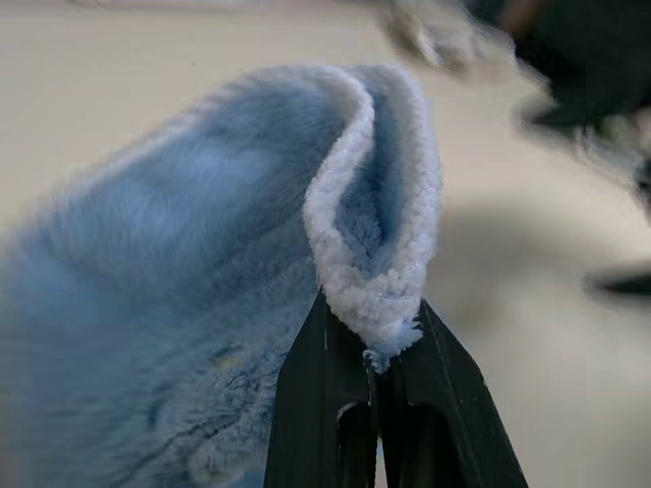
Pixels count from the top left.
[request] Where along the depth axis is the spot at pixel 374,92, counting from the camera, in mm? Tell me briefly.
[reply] From the lens, the spot at pixel 374,92 is about 94 millimeters away.
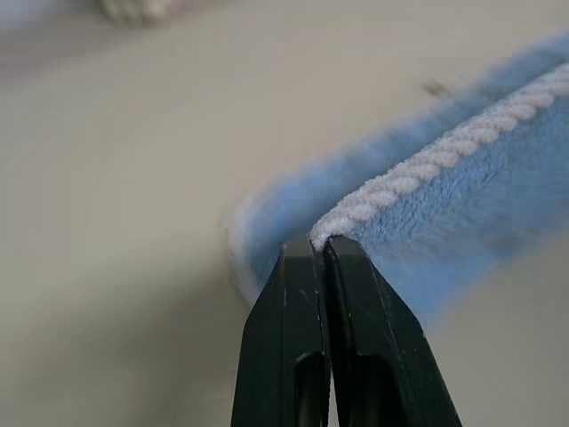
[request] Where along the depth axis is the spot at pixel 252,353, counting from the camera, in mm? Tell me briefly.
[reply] From the lens, the spot at pixel 252,353 is about 59 millimeters away.
